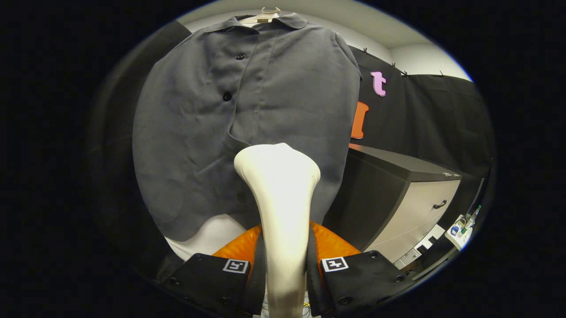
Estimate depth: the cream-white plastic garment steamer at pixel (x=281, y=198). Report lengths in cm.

11.8 cm

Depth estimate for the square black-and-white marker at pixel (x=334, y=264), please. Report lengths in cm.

6.0 cm

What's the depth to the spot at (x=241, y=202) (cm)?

24.2 cm

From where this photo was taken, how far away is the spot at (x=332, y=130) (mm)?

227 mm

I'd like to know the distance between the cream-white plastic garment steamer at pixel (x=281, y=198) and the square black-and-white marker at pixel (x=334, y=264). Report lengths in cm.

7.4 cm

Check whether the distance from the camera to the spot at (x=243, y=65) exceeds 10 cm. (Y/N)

Y

